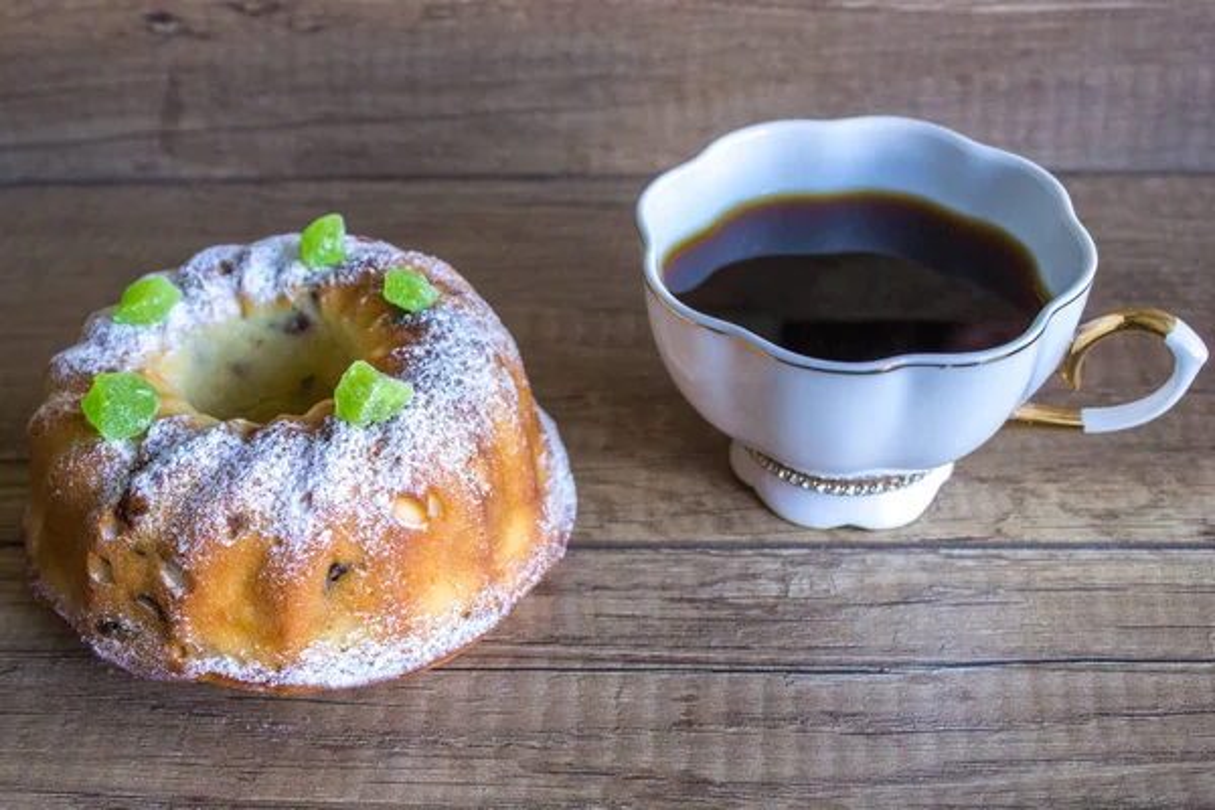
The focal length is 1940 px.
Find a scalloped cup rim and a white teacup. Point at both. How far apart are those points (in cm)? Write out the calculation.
Scalloped cup rim: pixel (896, 359), depth ≈ 37.9 cm
White teacup: pixel (894, 397), depth ≈ 38.6 cm
Difference in the image plane ≈ 0.8 cm
Depth difference = 38.6 - 37.9 = 0.7 cm
Total distance = √(difference in the image plane² + depth difference²) = √(0.8² + 0.7²) = 1.1 cm
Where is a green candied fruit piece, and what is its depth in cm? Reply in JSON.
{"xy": [369, 395], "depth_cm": 39.5}
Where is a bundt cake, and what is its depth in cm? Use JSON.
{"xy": [294, 470], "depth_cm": 39.3}
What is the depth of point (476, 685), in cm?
41.0
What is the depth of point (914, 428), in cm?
39.4
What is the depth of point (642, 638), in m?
0.42
